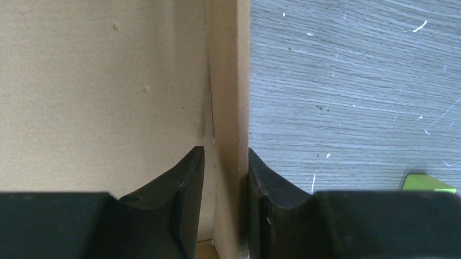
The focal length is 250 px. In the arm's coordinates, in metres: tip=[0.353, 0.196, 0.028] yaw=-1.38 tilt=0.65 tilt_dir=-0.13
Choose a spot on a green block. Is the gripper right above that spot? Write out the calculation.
Green block: pixel (420, 182)
Going straight down, the gripper lands at: (220, 153)
Error right in the picture ≈ 0.175 m
Error up in the picture ≈ -0.048 m
Picture right, in the arm's axes = (cos(yaw), sin(yaw)) = (cos(-1.38), sin(-1.38)) = (0.190, -0.982)
Picture up, in the arm's axes = (-sin(yaw), cos(yaw)) = (0.982, 0.190)
Move = error right × picture right + error up × picture up = 0.175 × (0.190, -0.982) + (-0.048) × (0.982, 0.190) = (-0.014, -0.181) m
Target = tip + move = (0.353, 0.196) + (-0.014, -0.181) = (0.339, 0.015) m
Distance to move = √((-0.014)² + (-0.181)²) = 0.182 m
Lined up (within 0.02 m)? 0.182 ≥ 0.02, so no
